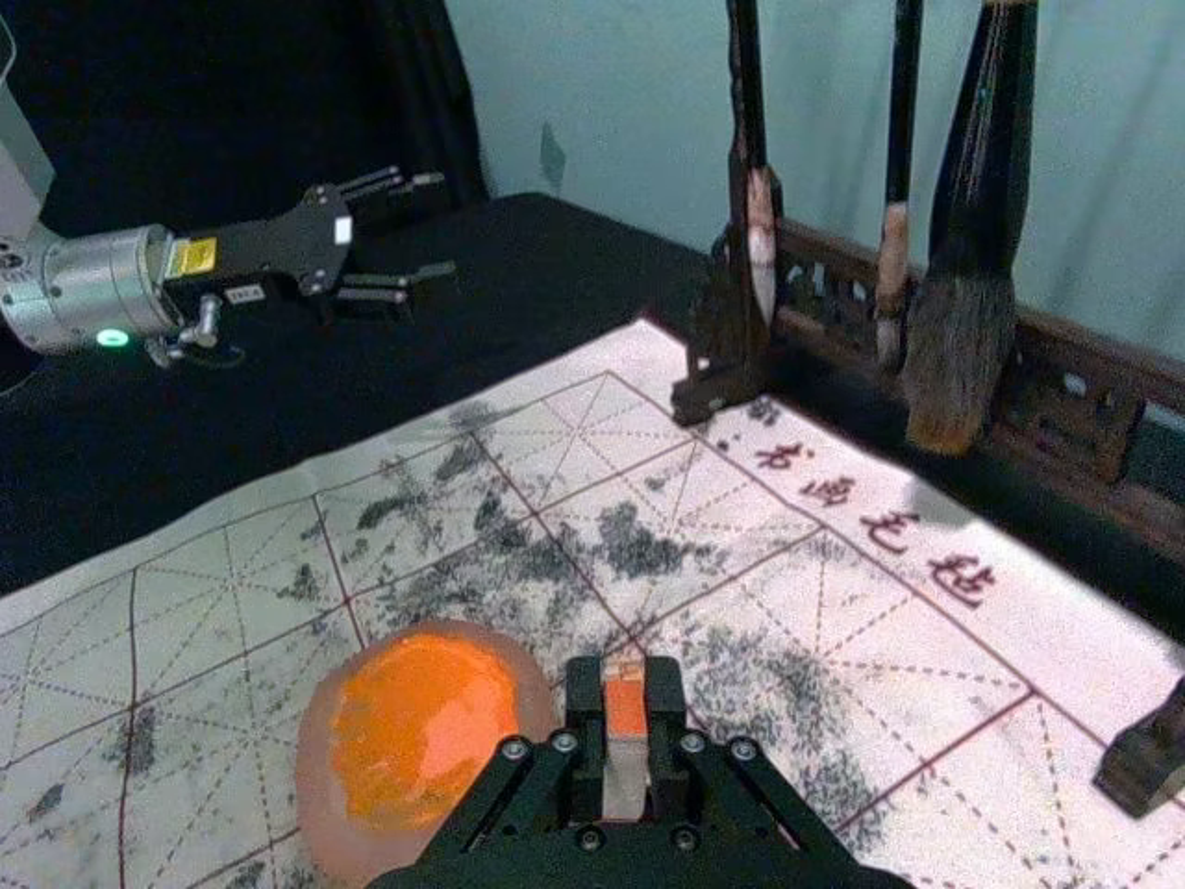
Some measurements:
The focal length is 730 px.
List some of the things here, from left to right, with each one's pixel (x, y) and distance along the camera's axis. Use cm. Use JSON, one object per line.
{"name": "orange paint dish", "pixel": [393, 739], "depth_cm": 25.7}
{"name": "calligraphy brush", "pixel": [754, 189], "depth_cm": 32.5}
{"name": "calligraphy brush", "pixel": [893, 256], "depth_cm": 26.3}
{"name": "white calligraphy felt mat", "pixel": [947, 699], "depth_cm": 24.3}
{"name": "calligraphy brush", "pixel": [961, 319], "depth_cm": 22.6}
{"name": "dark wooden brush rack", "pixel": [1069, 408], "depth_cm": 23.4}

